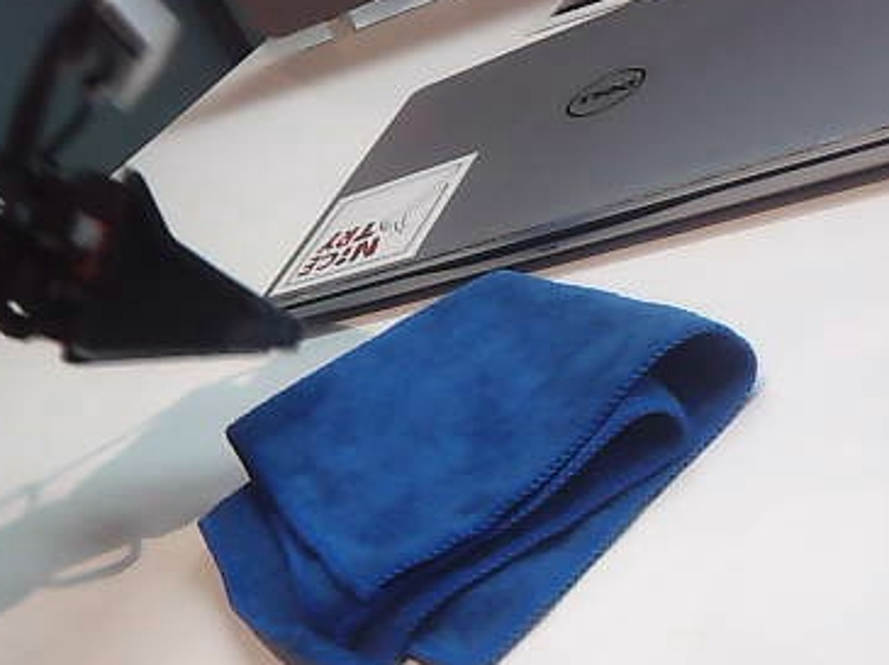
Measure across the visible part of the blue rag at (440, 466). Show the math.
Actual size ≈ 16.2 cm
Opposite edges: (266, 641), (612, 295)
Size in pixels = sqrt((612 - 266)^2 + (641 - 295)^2) = 489 px
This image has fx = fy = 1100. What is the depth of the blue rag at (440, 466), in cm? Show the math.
Depth = focal length * actual size / size in pixels = 1100 * 16.2 / 489 = 36.4 cm
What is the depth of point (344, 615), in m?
0.322
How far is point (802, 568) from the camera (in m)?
0.271
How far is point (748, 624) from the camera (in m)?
0.266
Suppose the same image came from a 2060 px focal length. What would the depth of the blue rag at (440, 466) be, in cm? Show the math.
Depth = focal length * actual size / size in pixels = 2060 * 16.2 / 489 = 68.2 cm
